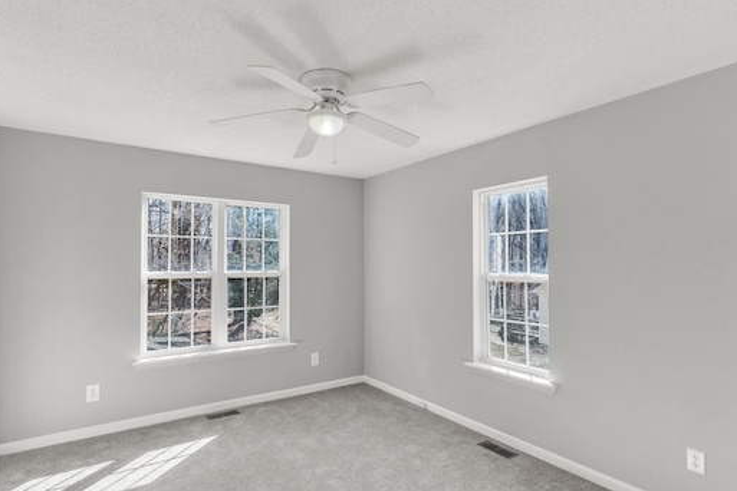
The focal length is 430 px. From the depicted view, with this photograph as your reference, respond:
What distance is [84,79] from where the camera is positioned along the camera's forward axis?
2407 mm

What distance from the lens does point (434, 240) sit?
4128mm

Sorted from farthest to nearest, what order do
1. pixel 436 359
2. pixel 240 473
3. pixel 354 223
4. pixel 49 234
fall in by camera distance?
pixel 354 223 > pixel 436 359 > pixel 49 234 > pixel 240 473

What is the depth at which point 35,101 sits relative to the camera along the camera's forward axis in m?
2.72

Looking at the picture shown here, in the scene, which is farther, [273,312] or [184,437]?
[273,312]

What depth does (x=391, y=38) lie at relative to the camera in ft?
6.49

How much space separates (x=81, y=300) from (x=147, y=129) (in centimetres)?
150

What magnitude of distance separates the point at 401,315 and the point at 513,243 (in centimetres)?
151

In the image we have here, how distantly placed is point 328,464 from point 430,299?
70.9 inches

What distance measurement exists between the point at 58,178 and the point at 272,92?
82.9 inches

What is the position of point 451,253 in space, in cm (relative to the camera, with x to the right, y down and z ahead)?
(76, 8, 395)

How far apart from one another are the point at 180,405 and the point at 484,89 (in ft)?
11.9

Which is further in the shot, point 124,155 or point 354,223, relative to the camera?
point 354,223

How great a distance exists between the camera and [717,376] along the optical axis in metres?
2.26

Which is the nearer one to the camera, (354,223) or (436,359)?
(436,359)

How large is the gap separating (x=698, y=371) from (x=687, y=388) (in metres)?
0.12

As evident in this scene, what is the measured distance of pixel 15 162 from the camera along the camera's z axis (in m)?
3.23

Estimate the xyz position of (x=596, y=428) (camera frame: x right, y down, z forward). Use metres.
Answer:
(1.48, 1.19, 2.76)

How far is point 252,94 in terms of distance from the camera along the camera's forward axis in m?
2.59

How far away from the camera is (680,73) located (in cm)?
238

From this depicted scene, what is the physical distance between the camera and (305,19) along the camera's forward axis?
6.00 ft

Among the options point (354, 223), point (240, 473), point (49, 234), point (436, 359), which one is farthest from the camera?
point (354, 223)

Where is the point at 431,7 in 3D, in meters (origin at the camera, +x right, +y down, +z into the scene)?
(0.25, -0.95, 1.76)
